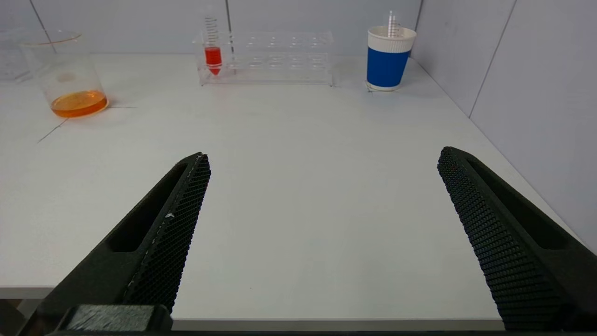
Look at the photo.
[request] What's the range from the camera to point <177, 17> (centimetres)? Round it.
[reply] About 63 cm
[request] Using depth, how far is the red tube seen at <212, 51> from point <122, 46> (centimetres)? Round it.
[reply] About 30 cm
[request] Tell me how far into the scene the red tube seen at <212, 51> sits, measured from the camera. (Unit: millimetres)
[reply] About 521 mm
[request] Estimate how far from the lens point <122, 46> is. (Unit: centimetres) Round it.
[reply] About 67 cm
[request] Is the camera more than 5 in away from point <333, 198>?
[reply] Yes
